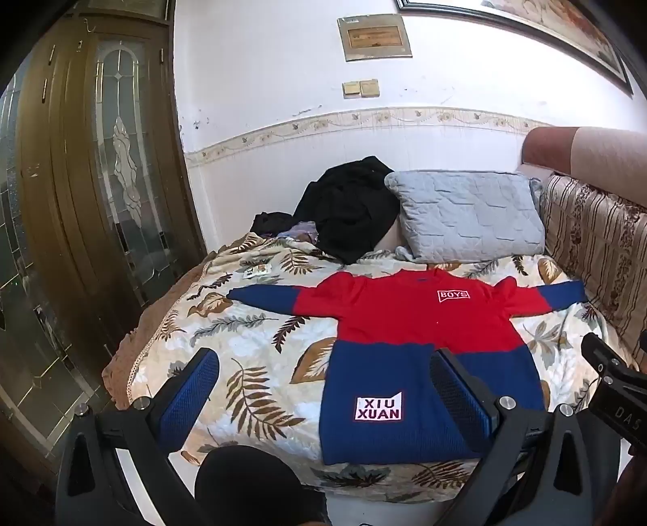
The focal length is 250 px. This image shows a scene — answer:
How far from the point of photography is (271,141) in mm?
1121

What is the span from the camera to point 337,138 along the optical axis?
3.443ft

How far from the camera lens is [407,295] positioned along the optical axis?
61.1 cm

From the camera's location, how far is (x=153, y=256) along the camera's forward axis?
3.444 feet

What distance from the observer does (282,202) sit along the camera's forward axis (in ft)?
4.154

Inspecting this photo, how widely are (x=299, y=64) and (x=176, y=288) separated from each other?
1.185 metres

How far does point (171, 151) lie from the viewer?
1.071m

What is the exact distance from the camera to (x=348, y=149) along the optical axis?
1063mm

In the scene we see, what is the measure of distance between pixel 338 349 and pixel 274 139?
1.102 metres

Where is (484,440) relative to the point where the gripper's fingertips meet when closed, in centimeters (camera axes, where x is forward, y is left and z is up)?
(-7.6, -5.3, -1.8)

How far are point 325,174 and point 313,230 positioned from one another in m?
0.286

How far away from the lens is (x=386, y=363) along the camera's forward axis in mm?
420

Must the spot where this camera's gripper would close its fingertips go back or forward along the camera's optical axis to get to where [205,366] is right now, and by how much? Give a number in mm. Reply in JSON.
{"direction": "back", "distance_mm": 35}

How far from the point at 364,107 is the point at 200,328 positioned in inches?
44.22

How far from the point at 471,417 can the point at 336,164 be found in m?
1.205

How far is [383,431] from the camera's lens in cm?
30.6

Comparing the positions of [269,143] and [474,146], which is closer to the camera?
[474,146]

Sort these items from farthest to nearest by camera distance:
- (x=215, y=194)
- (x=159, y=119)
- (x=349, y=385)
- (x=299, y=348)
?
(x=215, y=194) > (x=159, y=119) > (x=299, y=348) > (x=349, y=385)

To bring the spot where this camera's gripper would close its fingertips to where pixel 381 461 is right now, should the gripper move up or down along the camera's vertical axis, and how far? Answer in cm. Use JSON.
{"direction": "down", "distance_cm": 23.2}

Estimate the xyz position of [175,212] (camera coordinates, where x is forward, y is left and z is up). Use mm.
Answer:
(1178, 818, 367)

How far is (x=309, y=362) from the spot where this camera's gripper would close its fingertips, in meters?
0.349

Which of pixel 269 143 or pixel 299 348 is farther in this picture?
pixel 269 143

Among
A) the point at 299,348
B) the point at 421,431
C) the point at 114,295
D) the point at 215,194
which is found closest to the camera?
the point at 421,431

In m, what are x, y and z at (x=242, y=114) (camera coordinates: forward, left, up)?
(1.076, 0.428, 0.880)

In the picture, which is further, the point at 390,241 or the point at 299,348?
the point at 390,241

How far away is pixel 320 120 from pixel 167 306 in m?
1.039

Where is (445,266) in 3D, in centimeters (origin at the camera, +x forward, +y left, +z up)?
(71.7, -39.0, 3.9)
